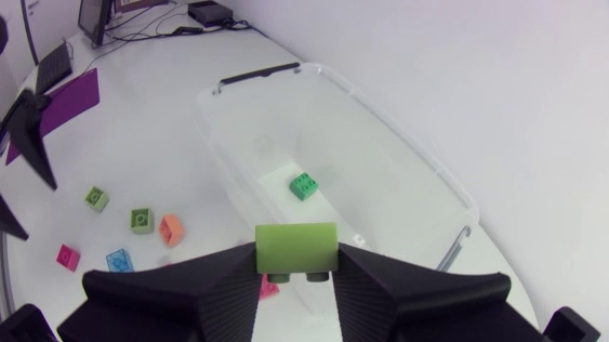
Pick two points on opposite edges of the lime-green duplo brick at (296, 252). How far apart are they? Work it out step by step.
Physical span ≈ 1.9 cm
Edges: (296, 224), (297, 272)
Span in pixels = √((297 − 296)² + (272 − 224)²) = 48 px
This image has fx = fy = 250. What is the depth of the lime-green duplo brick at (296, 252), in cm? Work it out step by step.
Depth = focal length × physical span / span in pixels = 250 × 1.9 / 48 = 9.9 cm
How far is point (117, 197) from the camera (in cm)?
32.0
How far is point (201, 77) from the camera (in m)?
0.537
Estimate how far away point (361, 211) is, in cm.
34.3
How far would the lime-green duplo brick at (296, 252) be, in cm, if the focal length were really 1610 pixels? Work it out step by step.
Depth = focal length × physical span / span in pixels = 1610 × 1.9 / 48 = 63.7 cm
